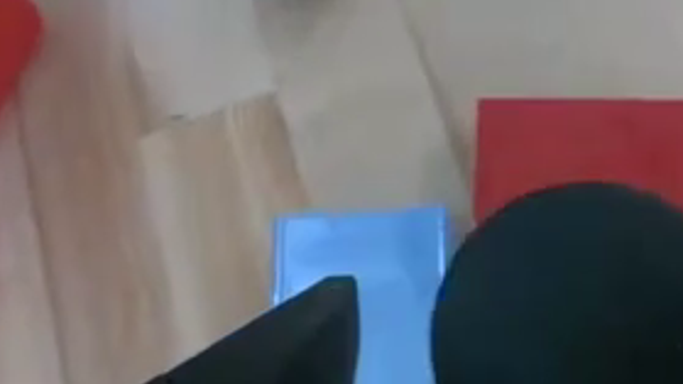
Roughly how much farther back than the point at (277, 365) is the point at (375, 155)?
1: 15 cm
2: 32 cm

1

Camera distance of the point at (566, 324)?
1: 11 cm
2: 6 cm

1

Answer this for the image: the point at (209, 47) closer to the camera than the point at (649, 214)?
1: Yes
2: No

2

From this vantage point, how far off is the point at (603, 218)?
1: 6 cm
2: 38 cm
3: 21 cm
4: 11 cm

4

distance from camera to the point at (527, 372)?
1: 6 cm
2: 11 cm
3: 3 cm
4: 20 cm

2

